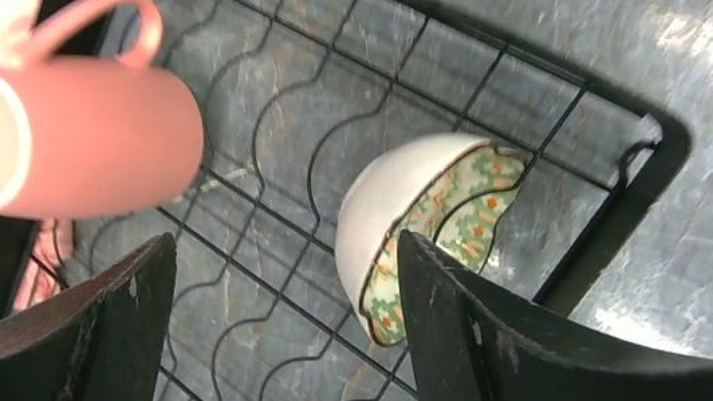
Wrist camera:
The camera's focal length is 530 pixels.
the pink handled mug near column 77, row 138 L-R distance from jaws:
87mm to the left
